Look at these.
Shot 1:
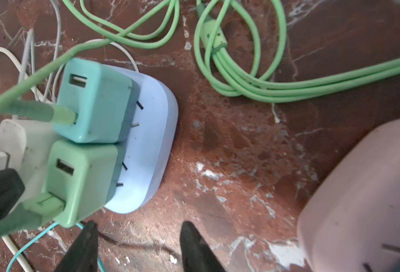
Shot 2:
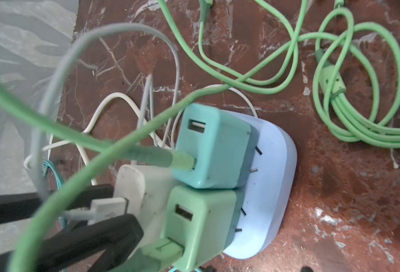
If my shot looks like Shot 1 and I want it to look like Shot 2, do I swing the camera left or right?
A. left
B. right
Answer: A
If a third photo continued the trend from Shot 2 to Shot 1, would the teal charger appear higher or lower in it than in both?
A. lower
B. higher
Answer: B
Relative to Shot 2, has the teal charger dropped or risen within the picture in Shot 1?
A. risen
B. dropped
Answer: A
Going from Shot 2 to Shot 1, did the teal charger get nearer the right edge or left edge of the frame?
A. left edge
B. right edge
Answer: A
